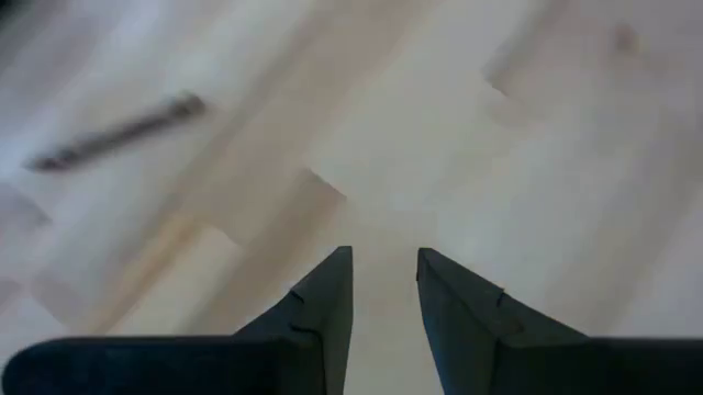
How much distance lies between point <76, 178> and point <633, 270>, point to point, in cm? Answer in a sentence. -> I'd say 28.7cm.
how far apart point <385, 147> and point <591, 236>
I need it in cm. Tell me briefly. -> Roughly 11.4cm in a straight line.
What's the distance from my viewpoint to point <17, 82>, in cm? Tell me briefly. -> Roughly 18.7cm.
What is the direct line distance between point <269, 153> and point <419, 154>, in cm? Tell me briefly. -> Straight line: 7.7cm.
